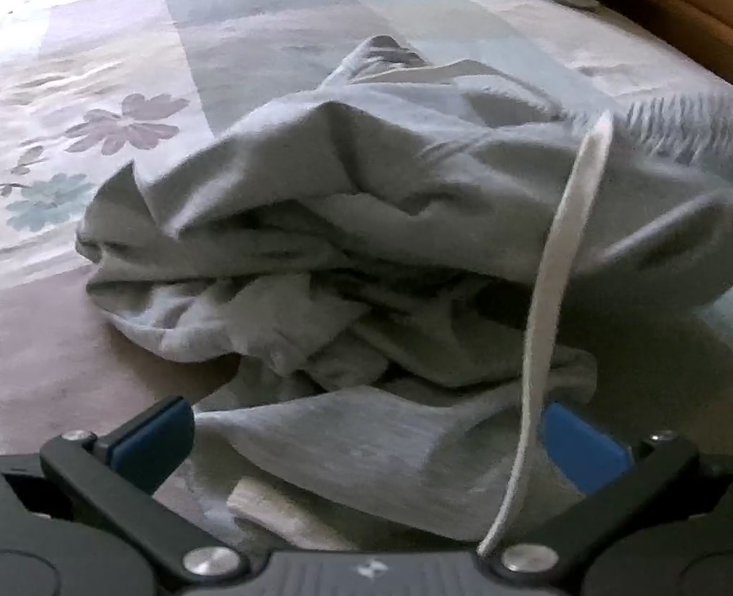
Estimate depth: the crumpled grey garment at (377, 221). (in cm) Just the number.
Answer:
20
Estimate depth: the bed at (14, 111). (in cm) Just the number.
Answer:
42
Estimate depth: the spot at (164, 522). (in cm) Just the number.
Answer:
7
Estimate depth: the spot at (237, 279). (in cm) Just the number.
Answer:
22
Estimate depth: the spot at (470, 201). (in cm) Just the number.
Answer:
19
